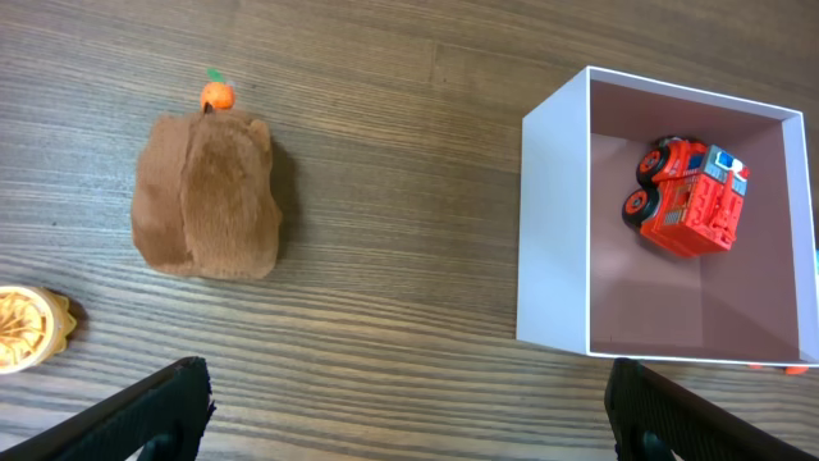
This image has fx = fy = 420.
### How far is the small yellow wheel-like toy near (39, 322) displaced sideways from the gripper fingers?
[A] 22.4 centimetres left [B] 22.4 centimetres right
A

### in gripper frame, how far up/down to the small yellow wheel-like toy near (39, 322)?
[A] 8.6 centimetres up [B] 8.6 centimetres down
B

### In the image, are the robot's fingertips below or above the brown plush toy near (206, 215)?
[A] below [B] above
A

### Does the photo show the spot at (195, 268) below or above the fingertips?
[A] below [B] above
B

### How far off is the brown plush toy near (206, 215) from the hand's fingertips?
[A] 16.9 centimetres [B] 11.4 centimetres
A

